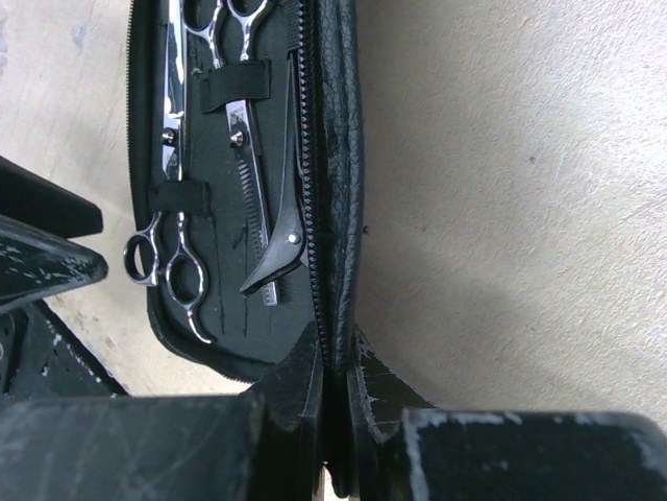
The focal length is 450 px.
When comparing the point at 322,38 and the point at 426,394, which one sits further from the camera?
the point at 426,394

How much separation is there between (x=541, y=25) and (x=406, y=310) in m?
0.102

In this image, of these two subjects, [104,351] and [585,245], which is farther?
[104,351]

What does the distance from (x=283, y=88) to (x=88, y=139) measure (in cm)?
16.2

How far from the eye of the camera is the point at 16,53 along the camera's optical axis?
0.324 metres

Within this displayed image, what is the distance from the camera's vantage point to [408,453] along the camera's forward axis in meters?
0.030

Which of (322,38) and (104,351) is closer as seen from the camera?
(322,38)

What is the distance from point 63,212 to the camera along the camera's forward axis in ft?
0.697

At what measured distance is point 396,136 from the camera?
0.540ft

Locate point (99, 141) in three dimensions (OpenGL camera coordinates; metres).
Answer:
(-0.140, 0.065, -0.272)

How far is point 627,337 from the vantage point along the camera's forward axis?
0.419 feet

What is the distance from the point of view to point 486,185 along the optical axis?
14.8 centimetres

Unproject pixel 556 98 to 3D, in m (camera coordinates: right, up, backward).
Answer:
(0.067, 0.046, -0.135)

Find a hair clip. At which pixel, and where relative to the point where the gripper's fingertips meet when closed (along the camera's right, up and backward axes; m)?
[287,248], offset (-0.018, 0.029, -0.020)

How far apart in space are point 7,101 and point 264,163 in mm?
265

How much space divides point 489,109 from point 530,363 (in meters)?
0.083

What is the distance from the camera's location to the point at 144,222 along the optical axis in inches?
9.22

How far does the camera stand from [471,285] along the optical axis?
0.152 m
